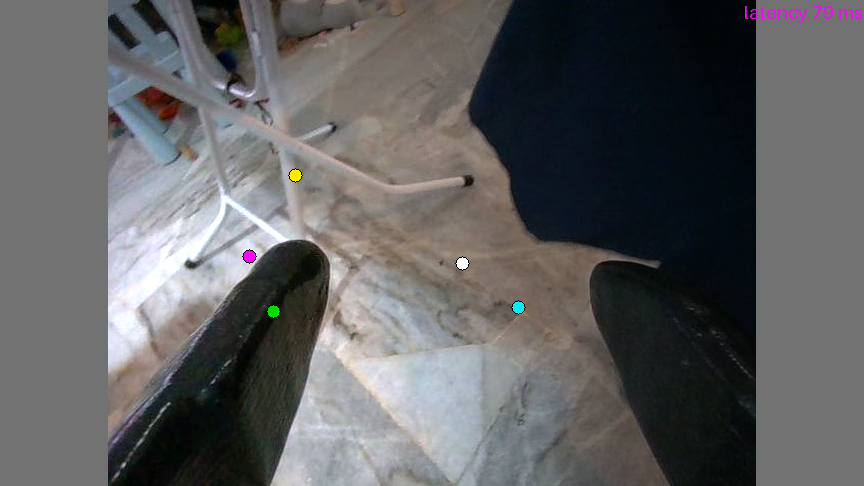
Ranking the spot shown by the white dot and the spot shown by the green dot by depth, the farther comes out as the spot shown by the white dot.
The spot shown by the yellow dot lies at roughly 78 cm from the camera.
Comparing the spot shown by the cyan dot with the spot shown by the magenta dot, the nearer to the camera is the spot shown by the cyan dot.
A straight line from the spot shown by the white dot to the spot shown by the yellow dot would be 39 cm long.
